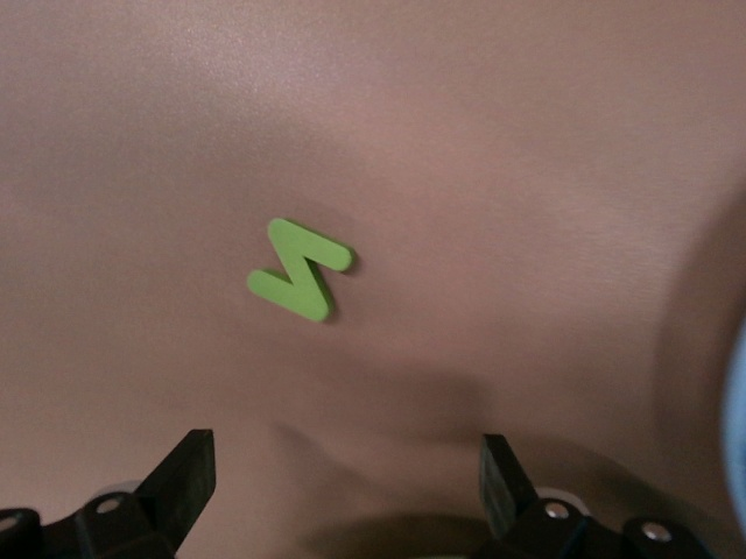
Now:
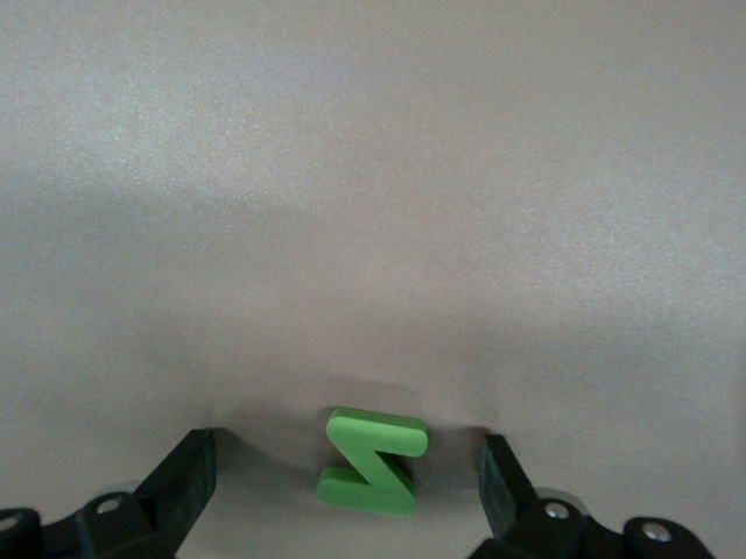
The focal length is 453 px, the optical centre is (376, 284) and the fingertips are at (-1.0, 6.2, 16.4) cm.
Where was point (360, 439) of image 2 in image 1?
[294, 242]
